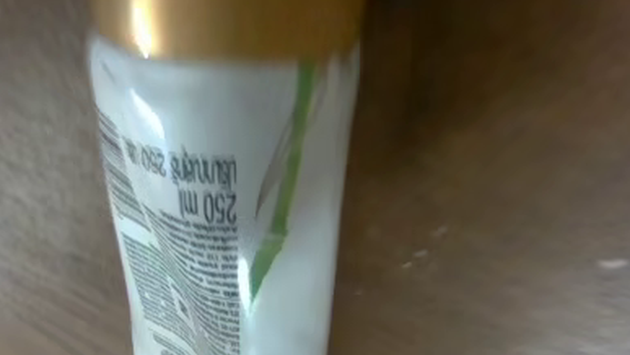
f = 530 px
What is the depth value of pixel (492, 214)? Round it.
Answer: about 12 cm
Which is the closer of the two, pixel (233, 311) or pixel (100, 253)?
Answer: pixel (233, 311)
Can you tell if pixel (624, 272) is closer to the camera than pixel (113, 101)?
Answer: no
Distance of pixel (288, 298) from the lens? Round it.
Answer: about 10 cm
Give an estimate of the distance between pixel (207, 214) and pixel (100, 253). Round it.
Answer: about 9 cm
Checking: how far is pixel (624, 272) from pixel (492, 214)? Round it.
Answer: about 3 cm
Depth reading at pixel (207, 214)? Round it.
Answer: about 9 cm
